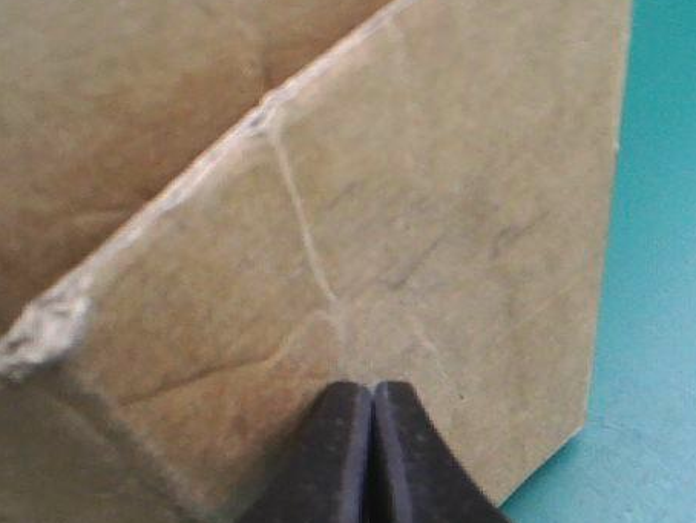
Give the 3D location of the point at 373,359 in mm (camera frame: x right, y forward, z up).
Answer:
(4, 131, -17)

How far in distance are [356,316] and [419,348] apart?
0.025 meters

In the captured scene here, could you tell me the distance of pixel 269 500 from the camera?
8.5cm

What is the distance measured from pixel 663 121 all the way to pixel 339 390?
0.262m

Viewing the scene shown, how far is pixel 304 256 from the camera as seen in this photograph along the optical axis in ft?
0.351

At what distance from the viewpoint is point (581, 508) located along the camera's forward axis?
24.2 centimetres

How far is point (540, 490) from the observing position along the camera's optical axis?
24.7 centimetres

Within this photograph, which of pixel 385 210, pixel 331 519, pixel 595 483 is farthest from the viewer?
pixel 595 483

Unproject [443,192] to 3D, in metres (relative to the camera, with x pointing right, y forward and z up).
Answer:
(0.016, 0.124, 0.011)

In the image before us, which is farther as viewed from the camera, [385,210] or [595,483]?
[595,483]

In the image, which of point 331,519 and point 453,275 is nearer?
point 331,519

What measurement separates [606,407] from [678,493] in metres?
0.034

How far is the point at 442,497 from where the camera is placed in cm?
8.5

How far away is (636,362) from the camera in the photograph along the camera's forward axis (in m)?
0.265

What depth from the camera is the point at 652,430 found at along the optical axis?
0.251m

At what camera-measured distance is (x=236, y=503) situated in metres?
0.117

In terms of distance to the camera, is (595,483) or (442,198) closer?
(442,198)

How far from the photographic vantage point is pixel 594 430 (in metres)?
0.255

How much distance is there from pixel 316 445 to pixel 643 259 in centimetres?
22.4

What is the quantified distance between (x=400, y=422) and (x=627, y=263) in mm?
211

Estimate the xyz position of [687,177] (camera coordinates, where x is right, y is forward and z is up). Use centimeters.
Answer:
(13.7, 30.4, 3.4)

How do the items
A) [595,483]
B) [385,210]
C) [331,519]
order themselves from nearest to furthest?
[331,519] → [385,210] → [595,483]
